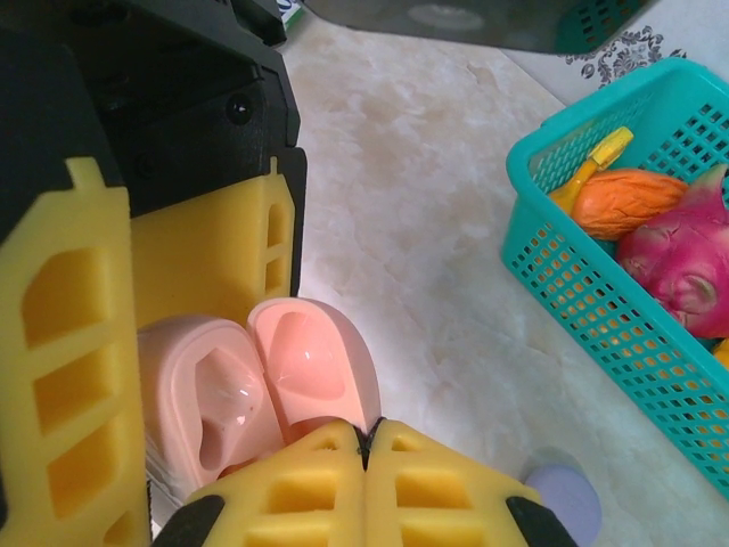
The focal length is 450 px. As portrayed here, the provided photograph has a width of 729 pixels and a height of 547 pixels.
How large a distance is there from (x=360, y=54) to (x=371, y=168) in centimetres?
15.8

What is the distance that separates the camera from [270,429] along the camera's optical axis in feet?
0.29

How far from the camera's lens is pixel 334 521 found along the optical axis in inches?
2.26

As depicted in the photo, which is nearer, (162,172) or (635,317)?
(162,172)

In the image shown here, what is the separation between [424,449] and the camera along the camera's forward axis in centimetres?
7.7

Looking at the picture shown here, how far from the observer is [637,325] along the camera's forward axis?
27.6 cm

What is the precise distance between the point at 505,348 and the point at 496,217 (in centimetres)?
12.4

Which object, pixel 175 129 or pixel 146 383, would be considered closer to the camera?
pixel 146 383

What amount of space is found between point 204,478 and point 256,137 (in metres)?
0.06

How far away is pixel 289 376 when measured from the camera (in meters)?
0.09

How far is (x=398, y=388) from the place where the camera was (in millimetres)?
309

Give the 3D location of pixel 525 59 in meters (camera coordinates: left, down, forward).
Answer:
(-0.185, -0.251, 0.510)

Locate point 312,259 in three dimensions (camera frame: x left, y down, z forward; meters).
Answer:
(0.040, -0.015, 0.344)

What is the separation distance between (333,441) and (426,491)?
0.02m

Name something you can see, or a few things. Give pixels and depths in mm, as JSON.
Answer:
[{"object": "lilac round case", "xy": [564, 501], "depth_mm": 274}, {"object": "open lid", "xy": [313, 365], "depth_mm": 87}]

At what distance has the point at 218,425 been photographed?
80 millimetres

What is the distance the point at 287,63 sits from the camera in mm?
444

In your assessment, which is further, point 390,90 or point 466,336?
point 390,90
